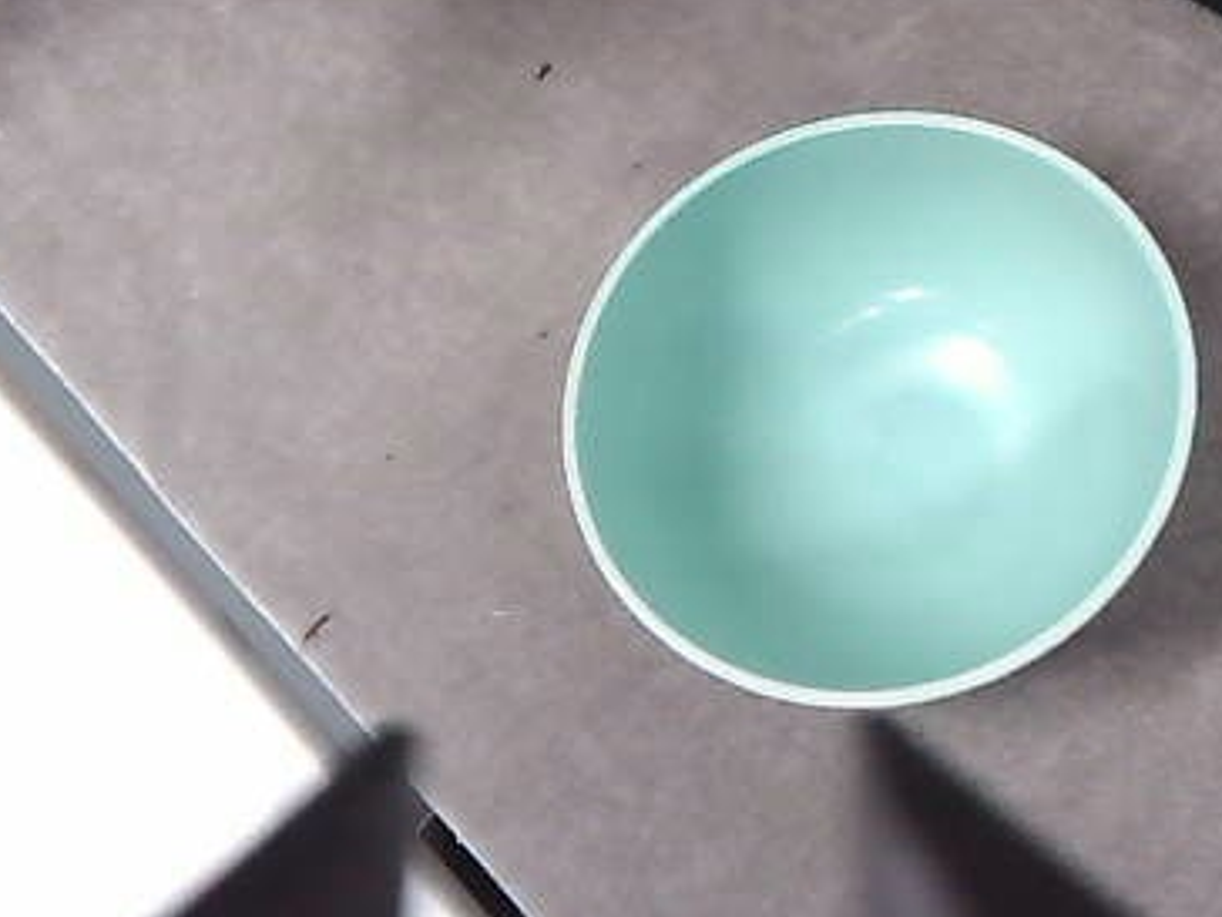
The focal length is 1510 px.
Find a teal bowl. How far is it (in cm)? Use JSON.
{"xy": [881, 394], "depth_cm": 34.4}
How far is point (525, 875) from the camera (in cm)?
33.3
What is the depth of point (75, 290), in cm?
43.6
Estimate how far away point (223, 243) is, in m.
0.424
